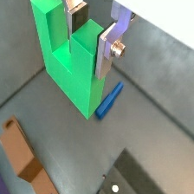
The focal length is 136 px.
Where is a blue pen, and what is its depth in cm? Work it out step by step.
Position in the image: (108, 102)
Endpoints: (97, 116), (123, 82)
Size in the image = sqrt((123 - 97)^2 + (116 - 82)^2) = 43 px
Physical size: about 10.4 cm
Depth = focal length * physical size / size in the image = 136 * 10.4 / 43 = 32.9 cm
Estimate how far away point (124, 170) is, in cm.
27.9
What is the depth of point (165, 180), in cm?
28.7
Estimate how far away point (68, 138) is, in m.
0.320
